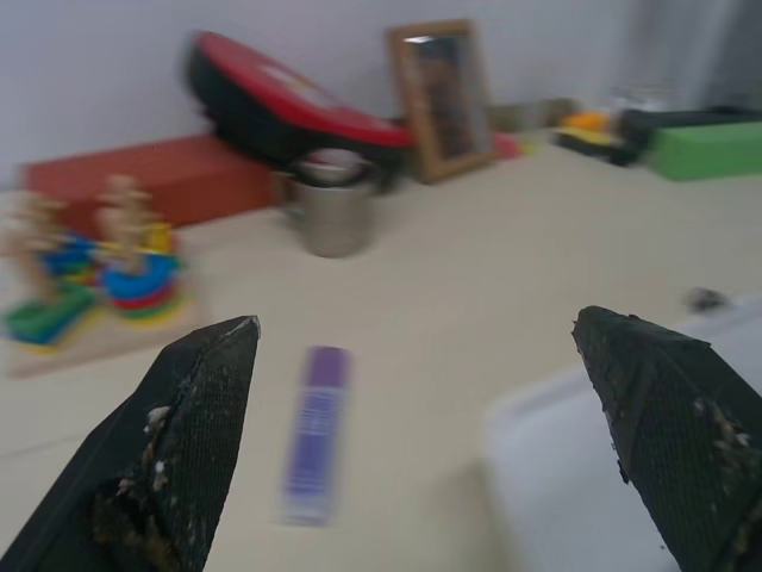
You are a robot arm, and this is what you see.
Q: Can you estimate how wide the highlighter at (314, 431) actually is? Answer in centimetres. Digits only.
A: 2.7
